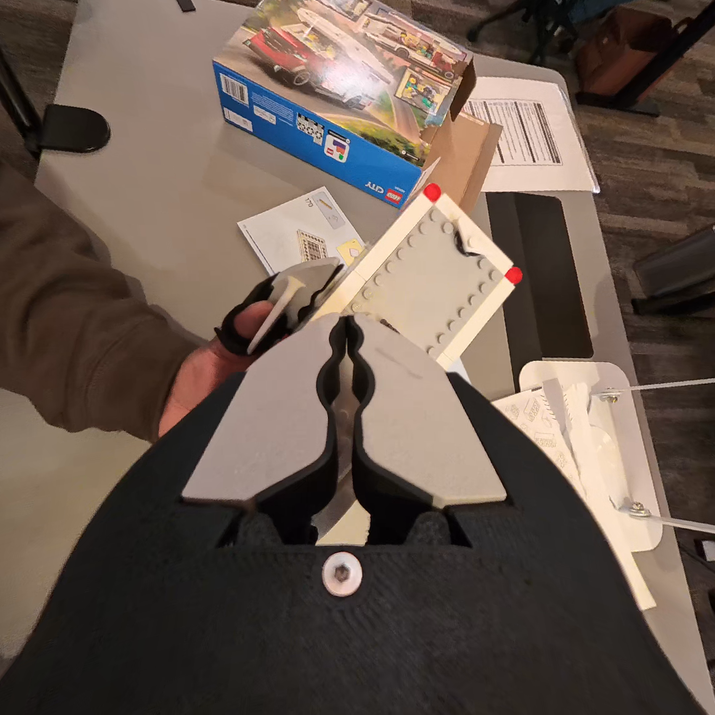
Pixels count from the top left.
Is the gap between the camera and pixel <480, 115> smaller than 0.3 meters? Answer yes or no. No
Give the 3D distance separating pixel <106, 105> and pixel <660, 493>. Estimated: 85.0 centimeters.
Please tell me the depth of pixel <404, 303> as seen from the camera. That's 15.2 centimeters.
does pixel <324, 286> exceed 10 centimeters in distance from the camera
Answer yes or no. Yes
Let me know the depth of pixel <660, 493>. Somewhere near 45.3 centimeters.
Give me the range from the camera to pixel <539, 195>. It's 51.7 centimeters away.
